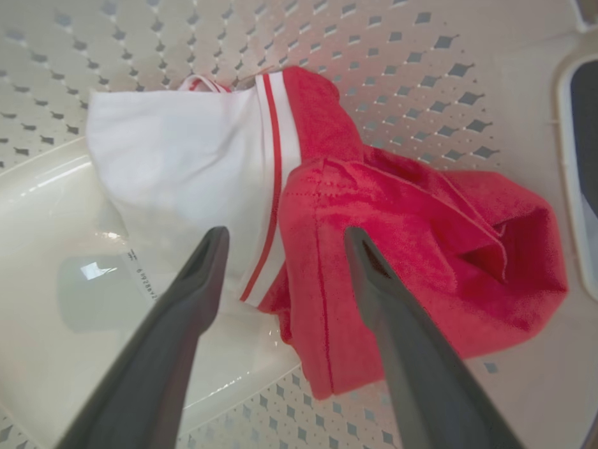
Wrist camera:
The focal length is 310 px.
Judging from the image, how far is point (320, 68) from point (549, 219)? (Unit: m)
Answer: 0.126m
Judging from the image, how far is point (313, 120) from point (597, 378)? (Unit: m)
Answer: 0.164m
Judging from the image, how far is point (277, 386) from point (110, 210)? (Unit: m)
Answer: 0.149m
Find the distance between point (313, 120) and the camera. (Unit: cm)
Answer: 15.3cm
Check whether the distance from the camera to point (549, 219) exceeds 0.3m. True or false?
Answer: False
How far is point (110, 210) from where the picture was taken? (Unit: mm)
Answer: 172mm
